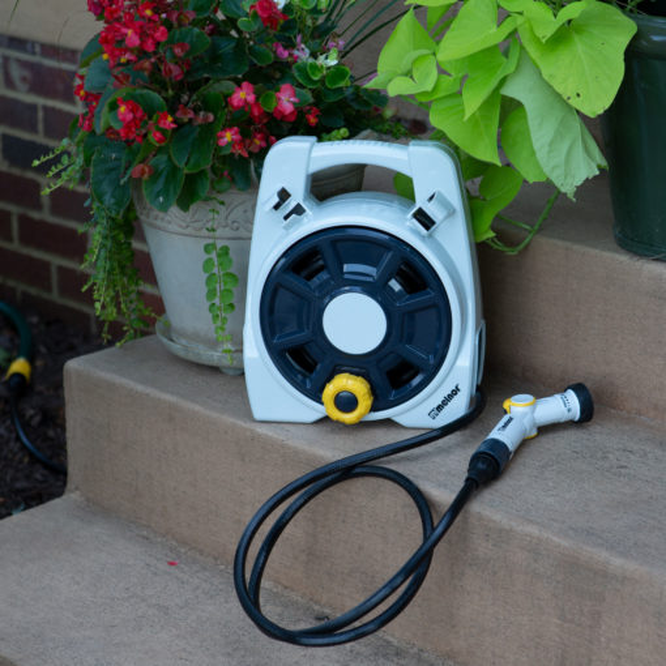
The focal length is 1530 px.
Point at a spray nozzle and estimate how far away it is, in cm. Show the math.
Pixel: (526, 427)
Endpoints: (468, 470), (585, 387)
Span in the image = √((585 − 468)² + (470 − 387)²) = 143 px
Physical span ≈ 17.7 cm
Distance from the camera = focal length × physical span / span in the image = 1530 × 17.7 / 143 = 189.4 cm
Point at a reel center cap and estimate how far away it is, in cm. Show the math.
Pixel: (354, 323)
Endpoints: (327, 308), (383, 338)
Span in the image = √((383 − 327)² + (338 − 308)²) = 64 px
Physical span ≈ 7.8 cm
Distance from the camera = focal length × physical span / span in the image = 1530 × 7.8 / 64 = 186.5 cm
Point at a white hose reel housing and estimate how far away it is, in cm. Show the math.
Pixel: (362, 291)
Endpoints: (354, 142), (367, 419)
Span in the image = √((367 − 354)² + (419 − 142)²) = 277 px
Physical span ≈ 33.9 cm
Distance from the camera = focal length × physical span / span in the image = 1530 × 33.9 / 277 = 187.2 cm
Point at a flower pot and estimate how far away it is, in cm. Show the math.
Pixel: (190, 259)
Endpoints: (158, 334), (349, 165)
Span in the image = √((349 − 158)² + (334 − 165)²) = 255 px
Physical span ≈ 33.6 cm
Distance from the camera = focal length × physical span / span in the image = 1530 × 33.6 / 255 = 201.6 cm
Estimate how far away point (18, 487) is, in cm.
254.7
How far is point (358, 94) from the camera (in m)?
2.006
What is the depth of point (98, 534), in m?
2.092
